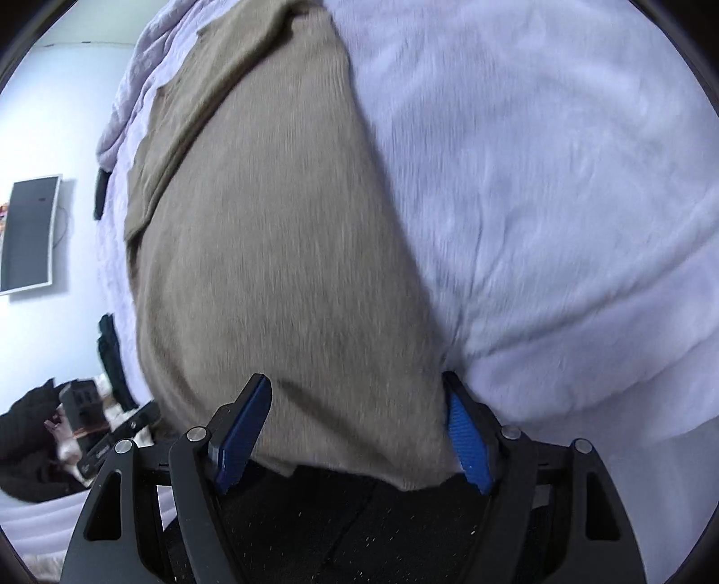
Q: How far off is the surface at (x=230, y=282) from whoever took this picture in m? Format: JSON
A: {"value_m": 0.132}
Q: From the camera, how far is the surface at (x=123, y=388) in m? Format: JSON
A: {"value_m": 0.567}
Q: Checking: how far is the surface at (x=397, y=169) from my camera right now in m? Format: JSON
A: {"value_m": 0.087}
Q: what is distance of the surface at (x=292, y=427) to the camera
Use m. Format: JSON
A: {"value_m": 0.136}
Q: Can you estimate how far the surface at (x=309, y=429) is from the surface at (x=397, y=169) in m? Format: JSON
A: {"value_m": 0.125}
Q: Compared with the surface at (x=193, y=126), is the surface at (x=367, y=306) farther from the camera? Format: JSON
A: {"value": false}
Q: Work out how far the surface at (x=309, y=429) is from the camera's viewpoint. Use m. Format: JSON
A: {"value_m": 0.130}
